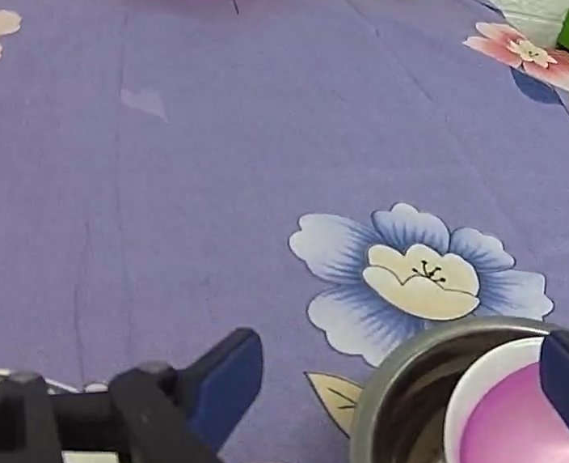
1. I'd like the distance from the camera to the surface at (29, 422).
8.5 cm.
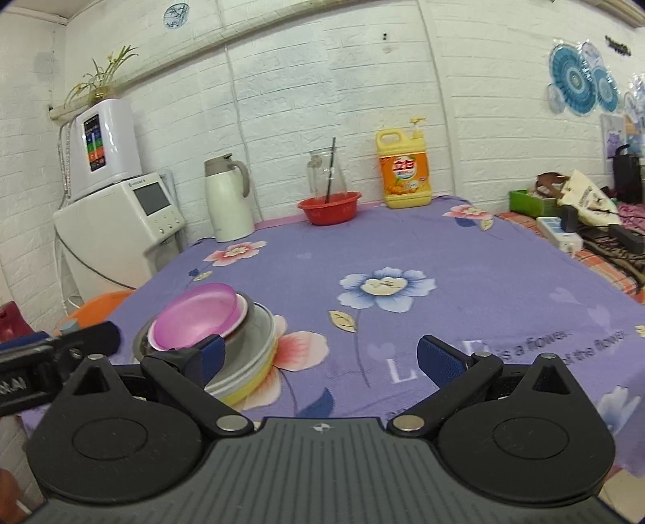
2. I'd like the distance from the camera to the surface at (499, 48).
72.9 cm.
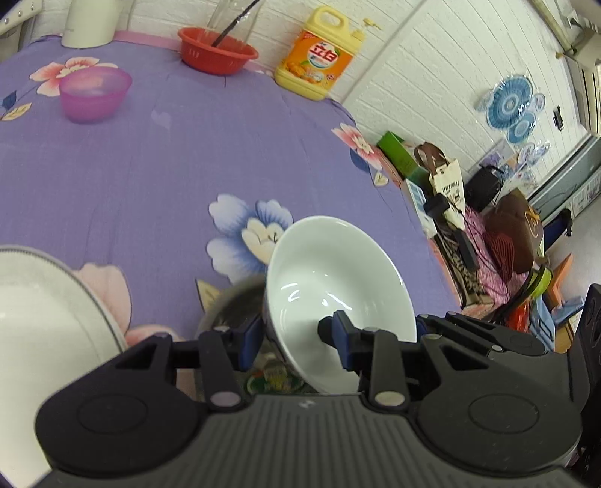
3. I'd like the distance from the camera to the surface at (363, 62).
66.9 cm.
